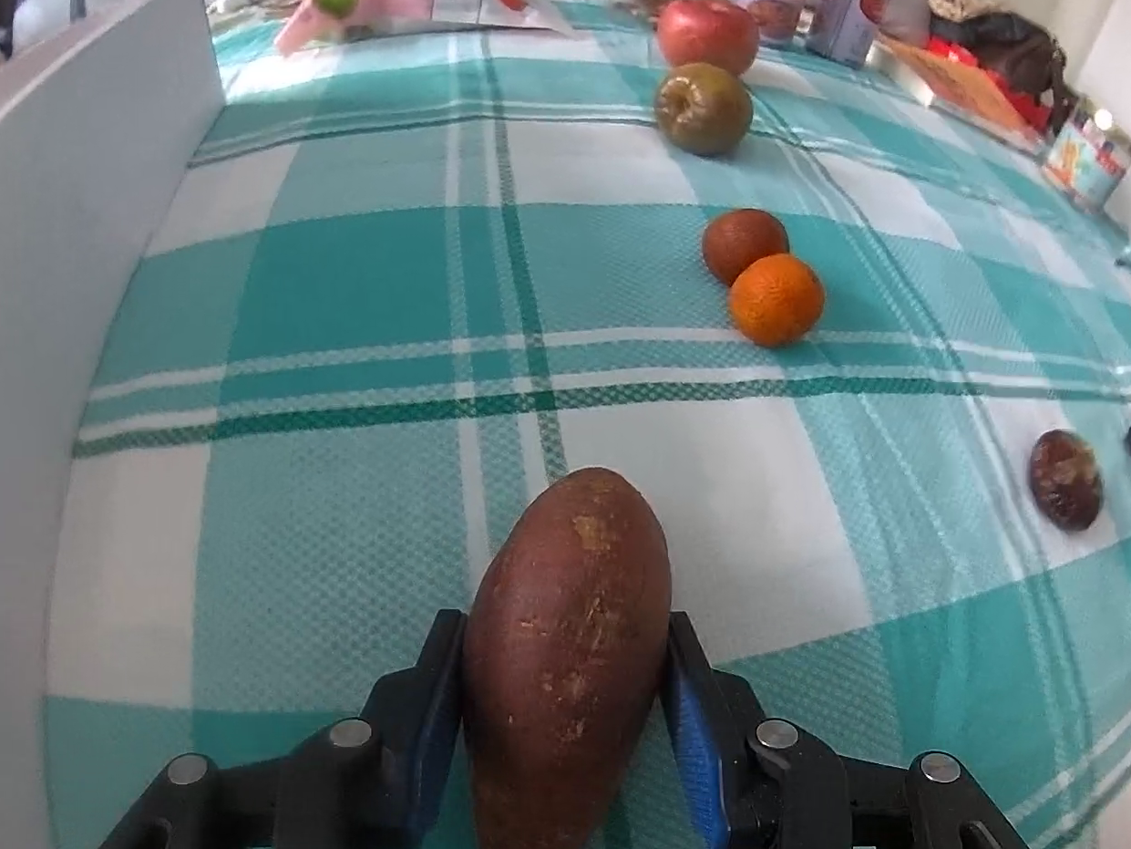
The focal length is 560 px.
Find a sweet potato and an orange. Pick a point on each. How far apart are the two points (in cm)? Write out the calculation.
Sweet potato: at (568, 621), depth ≈ 9.2 cm
Orange: at (776, 300), depth ≈ 15.4 cm
Gap across the image ≈ 10.0 cm
Depth gap = 15.4 - 9.2 = 6.2 cm
Distance = √(gap across the image² + depth gap²) = √(10.0² + 6.2²) = 11.8 cm
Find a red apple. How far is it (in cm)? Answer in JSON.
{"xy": [714, 33], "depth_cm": 25.2}
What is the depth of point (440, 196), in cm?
19.5
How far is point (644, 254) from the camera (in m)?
0.188
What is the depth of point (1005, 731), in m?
0.116
